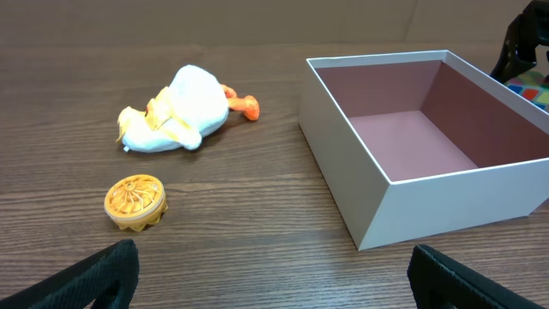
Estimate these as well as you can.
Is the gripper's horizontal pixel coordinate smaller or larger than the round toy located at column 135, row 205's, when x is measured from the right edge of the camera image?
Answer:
Smaller.
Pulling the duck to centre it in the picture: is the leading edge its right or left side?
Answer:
Right.
